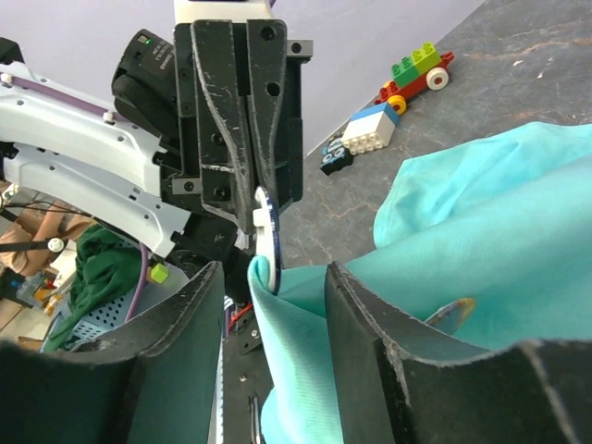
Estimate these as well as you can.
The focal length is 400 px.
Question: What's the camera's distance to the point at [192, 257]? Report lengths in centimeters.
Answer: 45.8cm

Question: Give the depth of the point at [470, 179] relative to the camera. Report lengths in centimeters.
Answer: 39.0cm

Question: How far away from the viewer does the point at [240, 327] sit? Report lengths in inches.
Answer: 20.4in

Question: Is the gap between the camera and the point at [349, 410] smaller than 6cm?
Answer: no

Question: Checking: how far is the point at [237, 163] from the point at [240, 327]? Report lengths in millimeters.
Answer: 380mm

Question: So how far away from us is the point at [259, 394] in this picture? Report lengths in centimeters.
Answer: 43.5cm

